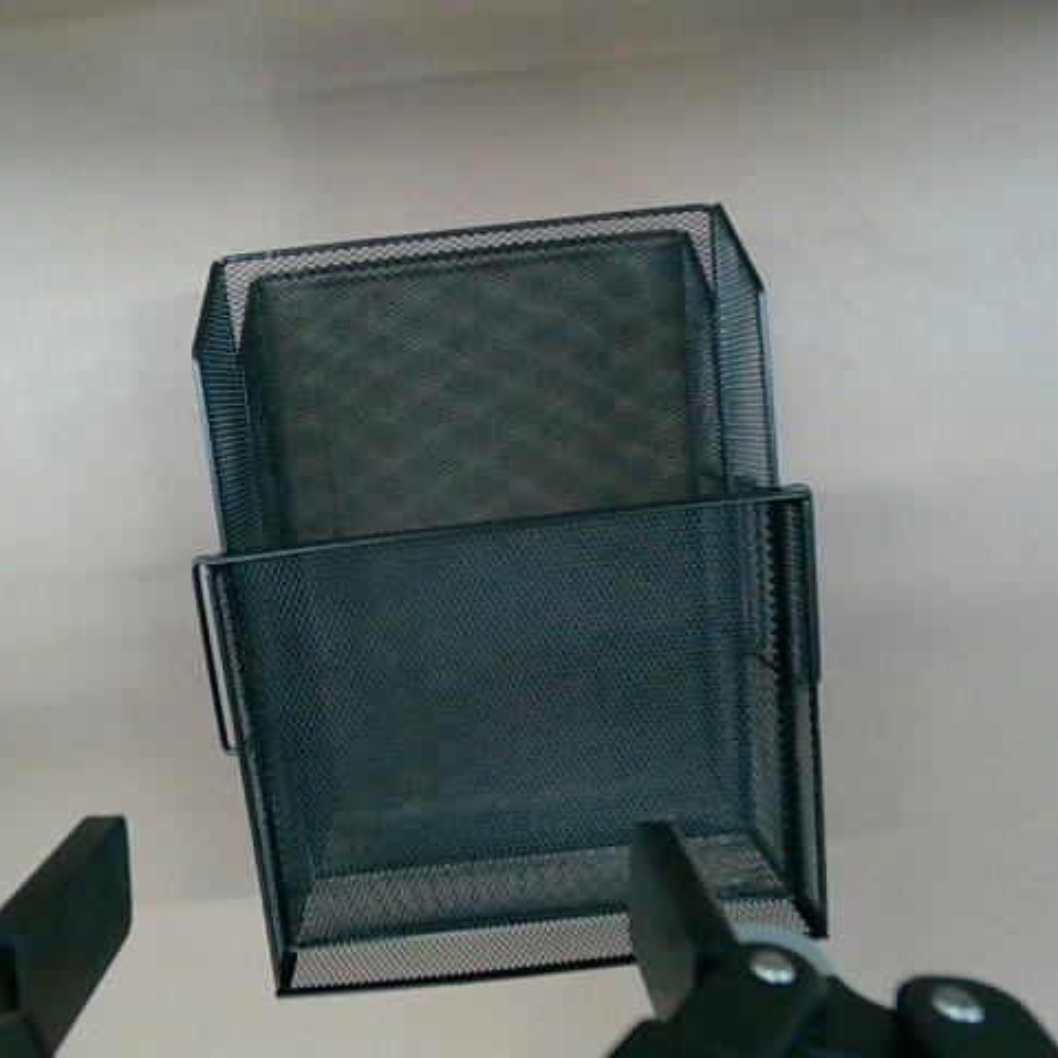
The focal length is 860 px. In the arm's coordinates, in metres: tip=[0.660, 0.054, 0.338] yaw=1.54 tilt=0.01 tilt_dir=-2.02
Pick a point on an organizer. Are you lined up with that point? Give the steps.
Organizer: at (474, 622)
Where the gripper would land: (427, 569)
Offset right in the picture ≈ 0.027 m
Offset up in the picture ≈ -0.027 m
Picture right, in the arm's axes = (cos(yaw), sin(yaw)) = (cos(1.54), sin(1.54)) = (0.031, 1.000)
Picture up, in the arm's axes = (-sin(yaw), cos(yaw)) = (-1.000, 0.031)
Move = offset right × picture right + offset up × picture up = 0.027 × (0.031, 1.000) + (-0.027) × (-1.000, 0.031) = (0.028, 0.026) m
New position = tip + move = (0.660, 0.054) + (0.028, 0.026) = (0.688, 0.080) m
Distance to move = √(0.028² + 0.026²) = 0.038 m
Lined up (within 0.02 m)? 0.038 ≥ 0.02, so no
